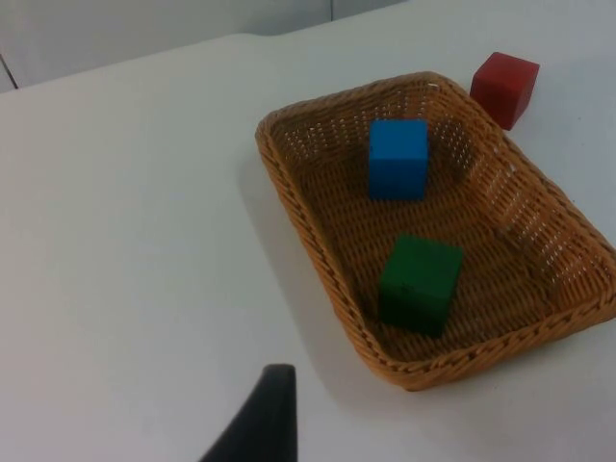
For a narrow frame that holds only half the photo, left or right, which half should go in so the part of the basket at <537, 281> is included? right
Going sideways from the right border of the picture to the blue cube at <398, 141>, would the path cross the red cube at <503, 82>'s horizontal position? yes
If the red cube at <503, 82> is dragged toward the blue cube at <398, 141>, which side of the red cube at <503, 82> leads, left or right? left
